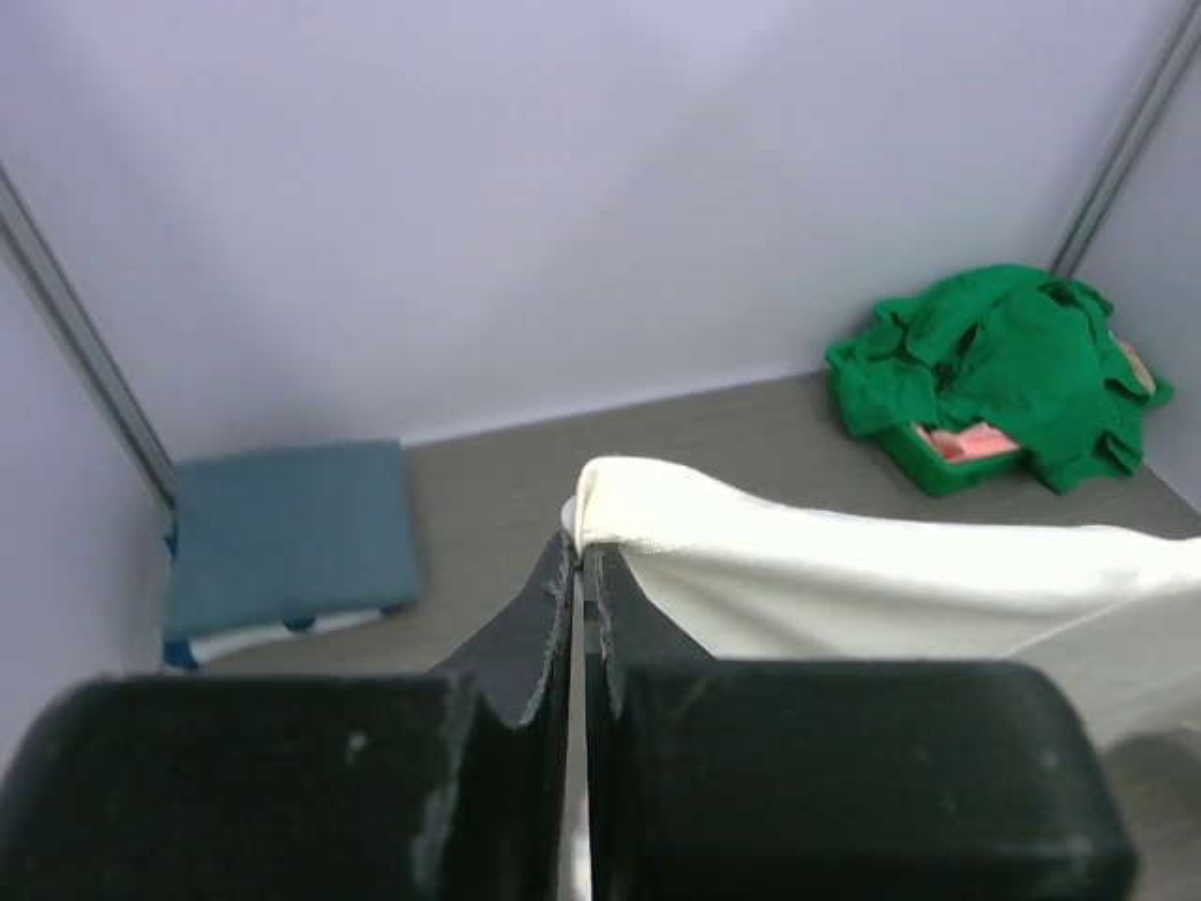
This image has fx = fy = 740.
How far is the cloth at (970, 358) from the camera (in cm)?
86.2
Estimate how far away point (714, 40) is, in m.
0.691
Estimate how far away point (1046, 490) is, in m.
0.867
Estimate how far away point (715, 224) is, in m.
0.832
